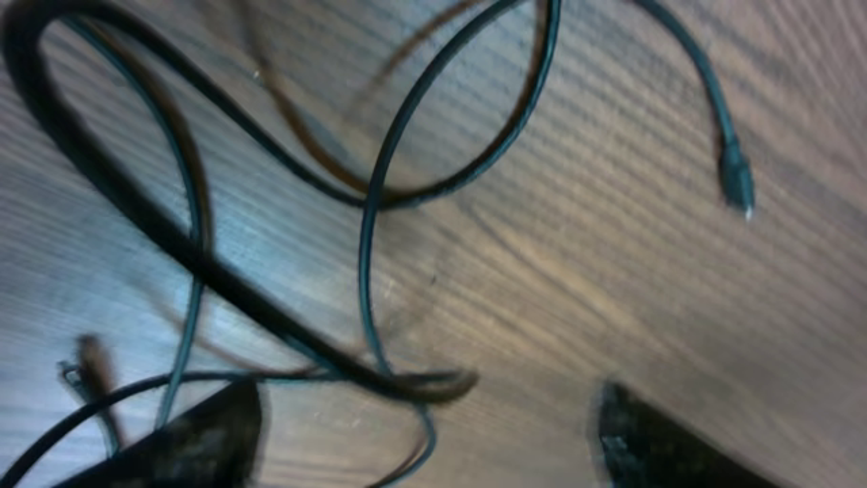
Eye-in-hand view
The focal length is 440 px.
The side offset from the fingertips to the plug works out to 0.14 meters to the right.
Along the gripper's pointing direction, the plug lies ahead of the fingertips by 0.12 meters.
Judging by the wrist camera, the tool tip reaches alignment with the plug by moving up.
